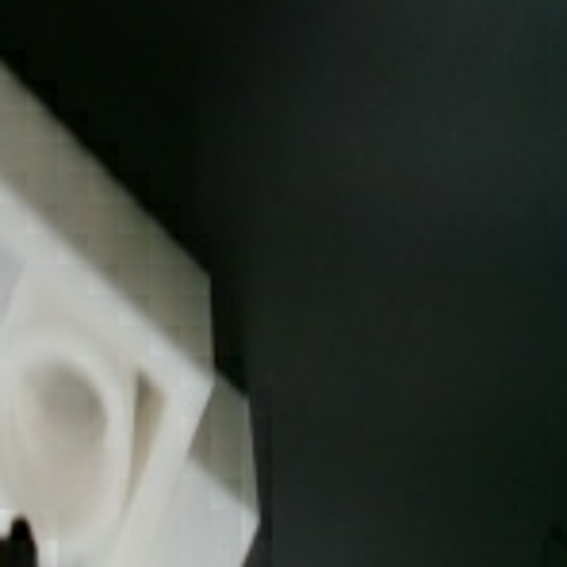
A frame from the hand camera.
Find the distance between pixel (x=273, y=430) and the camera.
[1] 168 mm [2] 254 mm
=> 1
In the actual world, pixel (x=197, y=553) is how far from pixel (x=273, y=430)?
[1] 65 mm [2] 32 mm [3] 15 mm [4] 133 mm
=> 2
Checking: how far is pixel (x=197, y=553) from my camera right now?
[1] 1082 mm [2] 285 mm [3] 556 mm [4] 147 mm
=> 4
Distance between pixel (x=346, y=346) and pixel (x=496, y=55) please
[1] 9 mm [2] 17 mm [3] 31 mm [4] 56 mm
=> 4
